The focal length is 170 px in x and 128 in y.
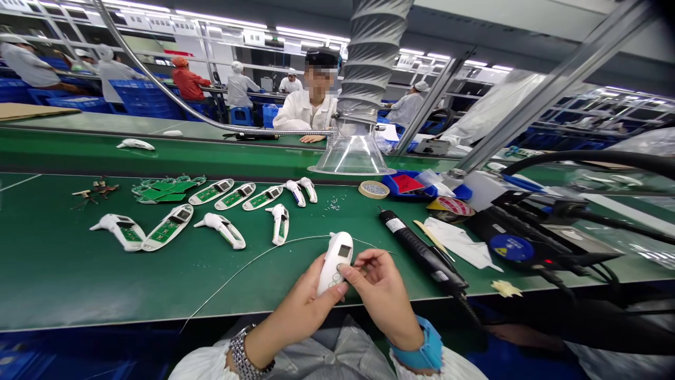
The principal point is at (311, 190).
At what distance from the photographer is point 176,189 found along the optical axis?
0.384m

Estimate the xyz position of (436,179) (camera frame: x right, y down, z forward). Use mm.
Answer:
(362, -41, 476)

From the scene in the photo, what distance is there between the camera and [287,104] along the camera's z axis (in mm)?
971

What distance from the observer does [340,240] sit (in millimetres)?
241

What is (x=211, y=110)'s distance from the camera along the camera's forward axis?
3.362 meters

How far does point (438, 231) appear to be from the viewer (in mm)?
376

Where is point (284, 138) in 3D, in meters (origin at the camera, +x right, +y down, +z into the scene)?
(-0.137, -0.352, 0.850)

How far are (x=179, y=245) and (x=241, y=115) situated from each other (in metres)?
3.694

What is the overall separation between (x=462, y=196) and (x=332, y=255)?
0.490 m

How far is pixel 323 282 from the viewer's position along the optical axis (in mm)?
215

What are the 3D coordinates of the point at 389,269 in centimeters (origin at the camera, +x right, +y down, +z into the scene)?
(10.2, 13.6, 21.4)

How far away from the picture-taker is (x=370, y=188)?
0.496 metres

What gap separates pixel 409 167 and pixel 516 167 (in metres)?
0.540

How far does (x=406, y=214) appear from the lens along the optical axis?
41.9 centimetres

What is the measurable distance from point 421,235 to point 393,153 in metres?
0.616

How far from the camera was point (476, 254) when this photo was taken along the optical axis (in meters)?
0.331

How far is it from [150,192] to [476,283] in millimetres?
716

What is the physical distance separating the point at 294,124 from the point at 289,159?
260 mm
